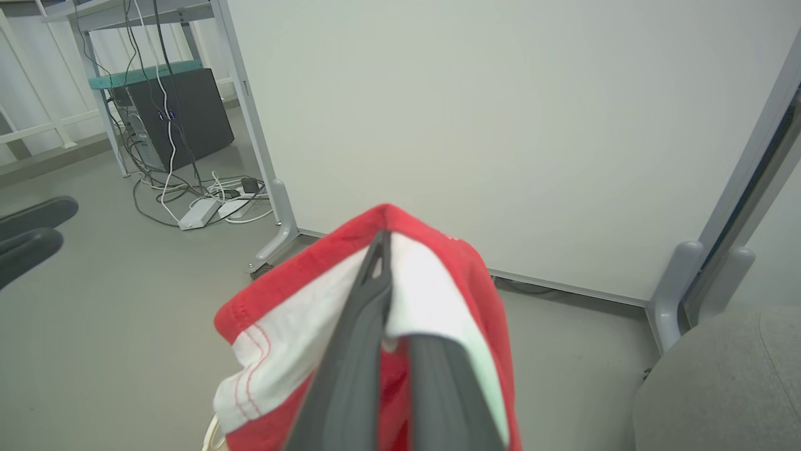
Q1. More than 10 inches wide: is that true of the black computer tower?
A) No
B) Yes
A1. B

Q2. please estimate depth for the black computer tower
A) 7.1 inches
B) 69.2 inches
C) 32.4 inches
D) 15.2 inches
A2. B

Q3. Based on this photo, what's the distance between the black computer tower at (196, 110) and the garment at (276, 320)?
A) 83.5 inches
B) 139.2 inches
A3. A

